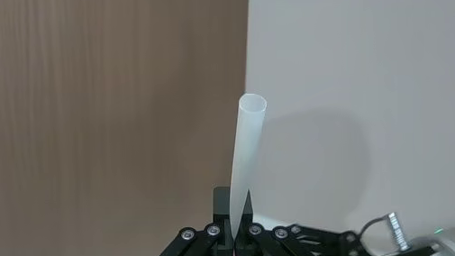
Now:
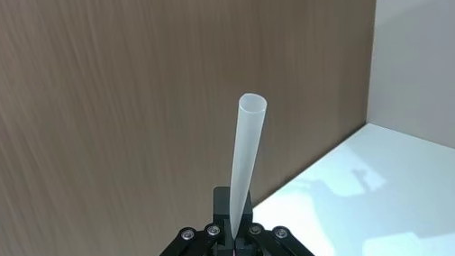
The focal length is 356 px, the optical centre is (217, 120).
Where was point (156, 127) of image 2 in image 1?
[71, 206]
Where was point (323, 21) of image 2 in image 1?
[206, 126]
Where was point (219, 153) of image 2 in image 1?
[120, 232]
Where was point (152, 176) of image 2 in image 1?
[62, 251]
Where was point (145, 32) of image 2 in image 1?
[72, 129]
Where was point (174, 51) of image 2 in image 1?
[92, 144]
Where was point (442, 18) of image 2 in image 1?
[288, 129]
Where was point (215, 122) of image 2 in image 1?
[119, 204]
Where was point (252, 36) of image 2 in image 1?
[152, 136]
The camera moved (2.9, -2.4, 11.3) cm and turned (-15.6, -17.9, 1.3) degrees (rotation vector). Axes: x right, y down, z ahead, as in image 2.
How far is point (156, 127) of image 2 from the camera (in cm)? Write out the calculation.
Same point in image 1: (71, 206)
Lens distortion: small
Without the rotation = (71, 206) rotated by (15.6, 17.9, -1.3) degrees = (193, 106)
Shift in x = 193 − 156 = 37 px
Pixels from centre = 193 − 217 = -24 px
Depth = (focal length × move right − pixels from centre × move ahead) ÷ shift = (356 × 2.9 − (-24) × 11.3) ÷ 37 = (1032.4 − (-271.2)) ÷ 37 = 1303.6 ÷ 37 = 35.2 cm
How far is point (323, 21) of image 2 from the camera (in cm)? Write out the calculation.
Same point in image 1: (206, 126)
Lens distortion: small
Without the rotation = (206, 126) rotated by (15.6, 17.9, -1.3) degrees = (321, 23)
Shift in x = 321 − 323 = -2 px, too small to triangulate
Depth ≈ 50.0 cm
